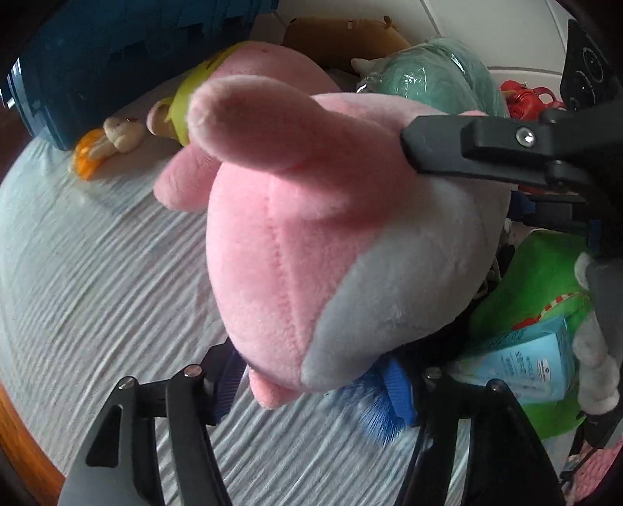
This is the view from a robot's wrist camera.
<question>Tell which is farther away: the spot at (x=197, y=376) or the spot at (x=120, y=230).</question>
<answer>The spot at (x=120, y=230)</answer>
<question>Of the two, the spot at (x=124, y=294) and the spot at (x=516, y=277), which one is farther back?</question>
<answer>The spot at (x=124, y=294)</answer>
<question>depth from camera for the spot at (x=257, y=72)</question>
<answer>12.0 cm</answer>
